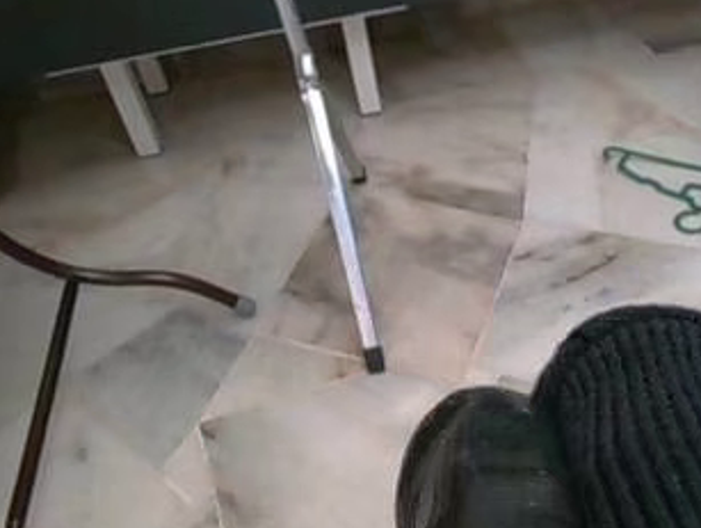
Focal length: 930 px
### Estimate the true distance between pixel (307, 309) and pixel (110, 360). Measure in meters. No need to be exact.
approx. 0.3 m

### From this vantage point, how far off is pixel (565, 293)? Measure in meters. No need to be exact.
approx. 1.2 m

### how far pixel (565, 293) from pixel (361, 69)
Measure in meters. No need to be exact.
approx. 0.6 m

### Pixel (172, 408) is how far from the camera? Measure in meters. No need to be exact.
approx. 1.2 m

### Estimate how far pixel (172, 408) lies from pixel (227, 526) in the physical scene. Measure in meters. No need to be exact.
approx. 0.2 m

